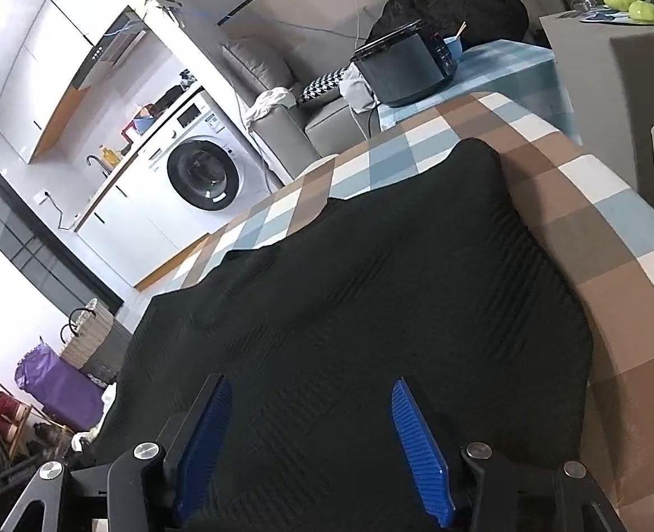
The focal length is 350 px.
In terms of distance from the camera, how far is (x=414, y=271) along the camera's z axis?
0.253 m

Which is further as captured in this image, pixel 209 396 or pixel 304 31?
pixel 304 31

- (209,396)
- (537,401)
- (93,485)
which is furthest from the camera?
(537,401)

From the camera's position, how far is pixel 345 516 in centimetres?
14.3

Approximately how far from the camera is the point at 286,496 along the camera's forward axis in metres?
0.171

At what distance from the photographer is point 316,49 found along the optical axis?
2.339 meters

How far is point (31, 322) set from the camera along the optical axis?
1601mm

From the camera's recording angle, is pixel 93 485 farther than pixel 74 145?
No

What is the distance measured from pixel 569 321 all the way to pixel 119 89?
12.028ft

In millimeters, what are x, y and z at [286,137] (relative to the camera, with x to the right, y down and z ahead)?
(-219, -721, 1834)

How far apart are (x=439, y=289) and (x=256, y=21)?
9.685 ft

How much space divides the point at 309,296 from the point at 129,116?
134.93 inches

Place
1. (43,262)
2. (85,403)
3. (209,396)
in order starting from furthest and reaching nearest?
(43,262) → (85,403) → (209,396)

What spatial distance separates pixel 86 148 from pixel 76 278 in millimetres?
1455

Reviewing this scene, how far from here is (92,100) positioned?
8.615ft

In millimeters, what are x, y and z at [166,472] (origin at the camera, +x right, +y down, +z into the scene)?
(-37, 47, 63)

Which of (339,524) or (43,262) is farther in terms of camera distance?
(43,262)

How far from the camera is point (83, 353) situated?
4.771 ft

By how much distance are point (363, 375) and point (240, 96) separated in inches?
87.21

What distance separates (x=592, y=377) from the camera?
129 millimetres

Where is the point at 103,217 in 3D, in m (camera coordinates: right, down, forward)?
(-2.156, -0.527, 2.827)

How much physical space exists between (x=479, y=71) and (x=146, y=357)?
110.9 cm

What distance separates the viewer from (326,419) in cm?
20.2
